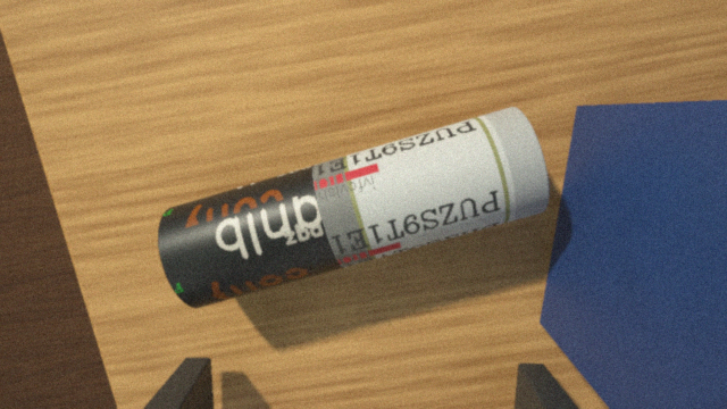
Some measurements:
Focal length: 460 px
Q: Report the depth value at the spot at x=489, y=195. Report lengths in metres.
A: Close to 0.080 meters.
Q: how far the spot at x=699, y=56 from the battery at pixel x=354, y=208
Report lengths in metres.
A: About 0.078 meters, straight-line.
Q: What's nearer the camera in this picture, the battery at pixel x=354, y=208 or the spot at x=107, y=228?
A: The battery at pixel x=354, y=208, by the look of it.
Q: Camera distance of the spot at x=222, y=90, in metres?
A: Estimated at 0.097 meters.
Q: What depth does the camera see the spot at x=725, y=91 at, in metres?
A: Looks like 0.096 meters.
